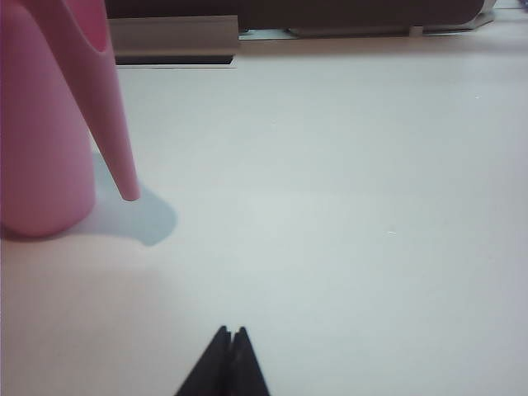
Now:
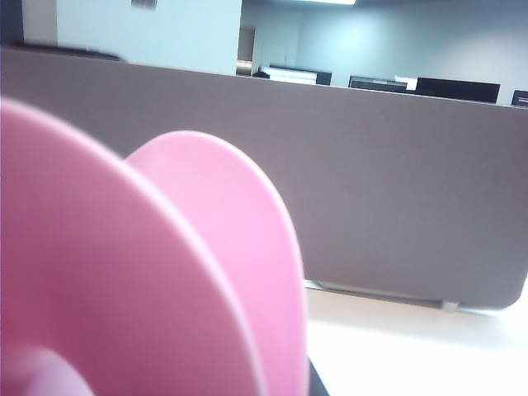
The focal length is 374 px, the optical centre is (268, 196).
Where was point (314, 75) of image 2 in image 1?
out of view
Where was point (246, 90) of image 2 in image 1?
out of view
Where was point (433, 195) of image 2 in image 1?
out of view
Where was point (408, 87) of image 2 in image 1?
out of view
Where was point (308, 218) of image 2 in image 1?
out of view
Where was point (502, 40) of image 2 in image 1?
out of view
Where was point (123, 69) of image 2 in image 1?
out of view
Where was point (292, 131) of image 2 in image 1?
out of view
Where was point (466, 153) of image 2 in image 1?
out of view
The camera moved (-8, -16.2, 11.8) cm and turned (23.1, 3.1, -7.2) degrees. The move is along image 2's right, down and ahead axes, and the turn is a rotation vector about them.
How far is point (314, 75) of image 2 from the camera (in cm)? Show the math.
Match in image 1: out of view, so can't triangulate
Estimated depth: about 349.5 cm
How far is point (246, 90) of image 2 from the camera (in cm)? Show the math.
Match in image 1: out of view, so can't triangulate
Estimated depth: about 54.8 cm
